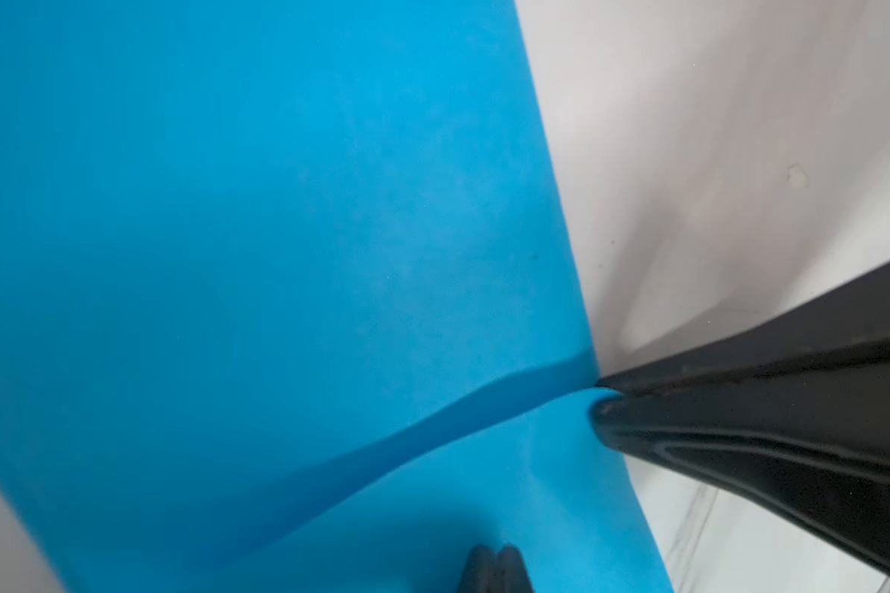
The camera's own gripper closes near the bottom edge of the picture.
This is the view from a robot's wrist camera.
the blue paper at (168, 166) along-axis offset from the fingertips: 0.9 cm
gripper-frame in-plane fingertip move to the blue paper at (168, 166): 4.5 cm left and 7.1 cm up
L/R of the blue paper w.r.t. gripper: left
